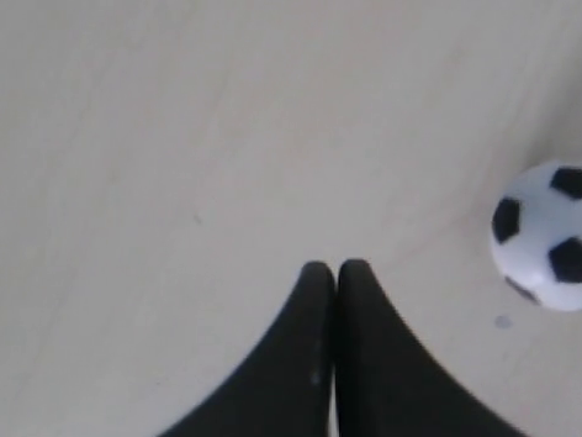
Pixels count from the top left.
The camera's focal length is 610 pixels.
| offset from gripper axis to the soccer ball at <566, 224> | 51 mm right, then 8 mm up |
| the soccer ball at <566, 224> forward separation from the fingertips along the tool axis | 18 mm |
